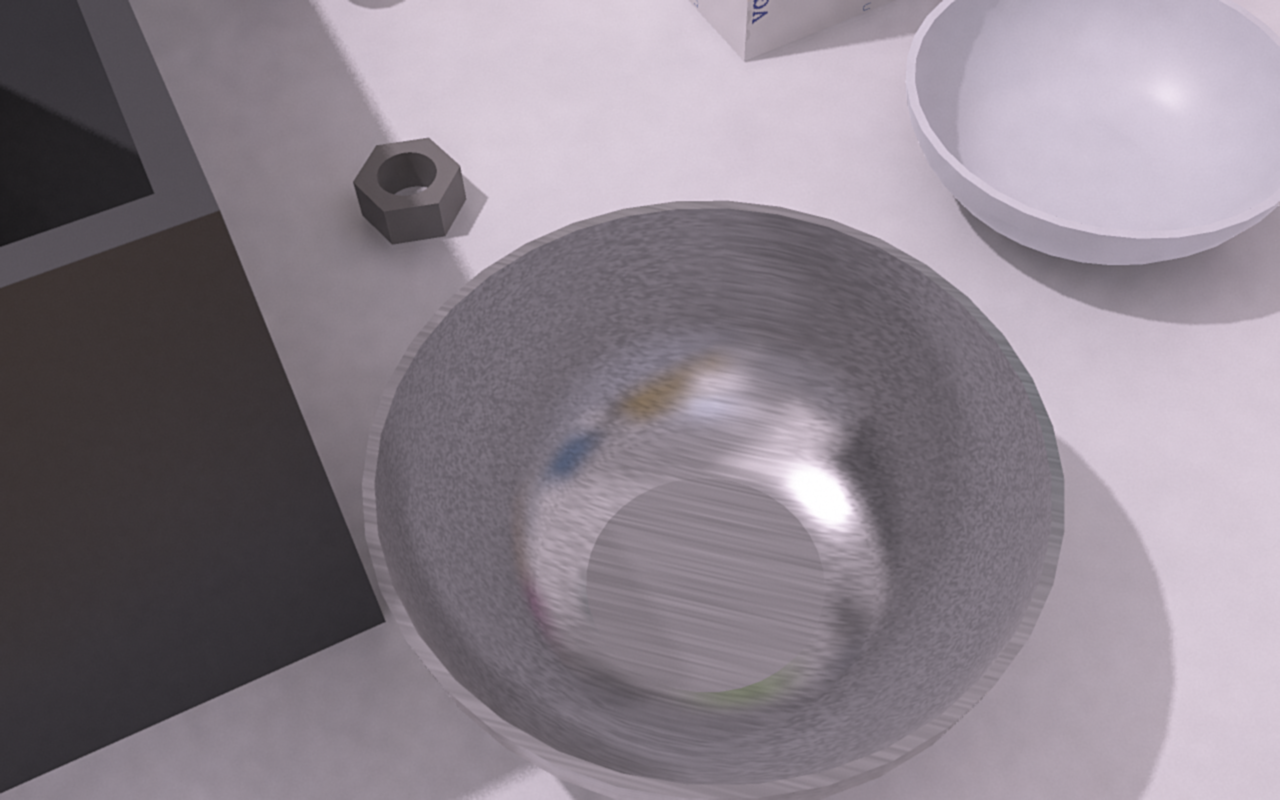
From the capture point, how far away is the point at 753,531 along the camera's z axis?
388 millimetres

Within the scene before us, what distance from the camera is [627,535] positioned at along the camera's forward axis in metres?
0.388

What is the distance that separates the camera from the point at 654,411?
1.320ft

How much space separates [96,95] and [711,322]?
0.267m

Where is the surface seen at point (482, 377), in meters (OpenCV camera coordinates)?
(-0.044, -0.006, 0.374)

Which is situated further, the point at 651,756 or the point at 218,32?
the point at 218,32

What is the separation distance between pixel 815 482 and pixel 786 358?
3.8 cm

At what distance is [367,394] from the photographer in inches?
16.70

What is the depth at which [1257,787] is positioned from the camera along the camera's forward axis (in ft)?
1.137

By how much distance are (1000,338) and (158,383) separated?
206 millimetres

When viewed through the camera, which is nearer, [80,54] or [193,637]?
[193,637]

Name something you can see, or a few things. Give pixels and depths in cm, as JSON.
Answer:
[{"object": "bowl", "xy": [1101, 121], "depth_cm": 48.3}]

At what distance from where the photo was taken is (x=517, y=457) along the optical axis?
384 millimetres

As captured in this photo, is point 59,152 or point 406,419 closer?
point 406,419

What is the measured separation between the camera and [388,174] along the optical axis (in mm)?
465

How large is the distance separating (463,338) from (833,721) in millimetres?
141

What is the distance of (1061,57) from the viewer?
0.489m

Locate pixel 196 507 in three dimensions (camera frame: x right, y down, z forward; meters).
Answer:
(-0.100, 0.024, 0.300)
